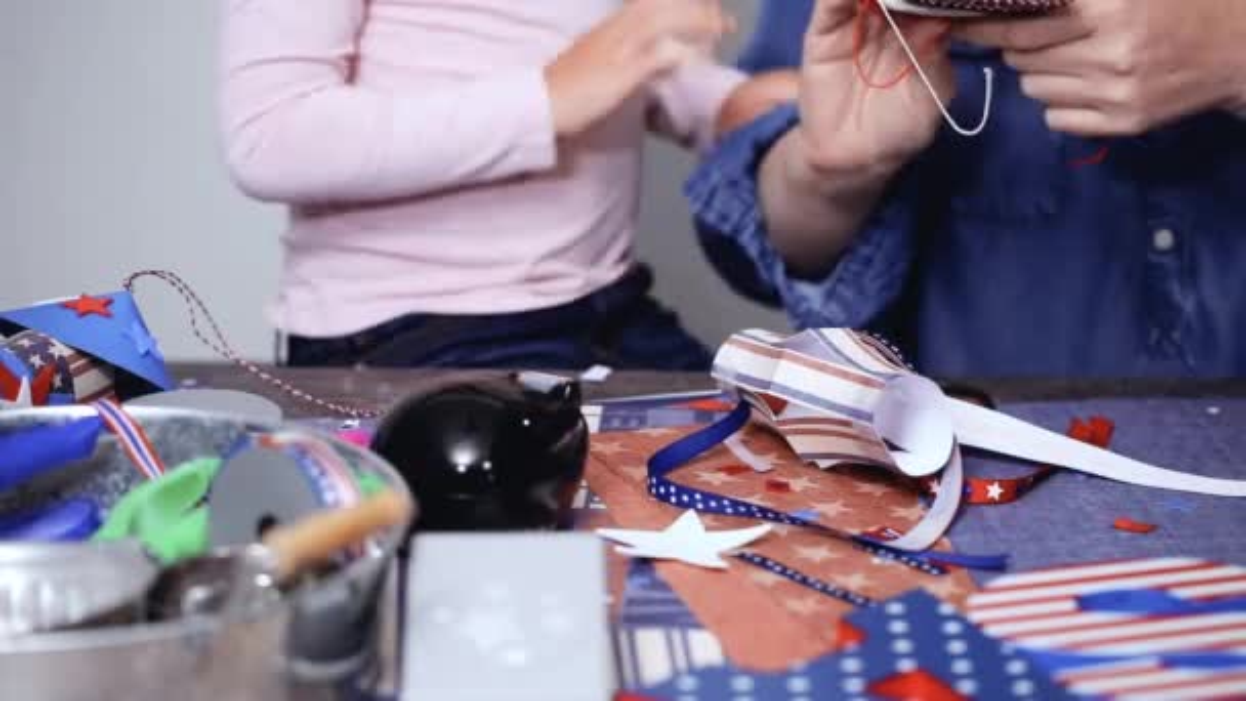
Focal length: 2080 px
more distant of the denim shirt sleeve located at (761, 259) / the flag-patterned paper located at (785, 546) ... denim shirt sleeve
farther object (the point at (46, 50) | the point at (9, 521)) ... point at (46, 50)
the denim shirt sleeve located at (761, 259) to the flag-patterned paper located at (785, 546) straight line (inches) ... 22.5
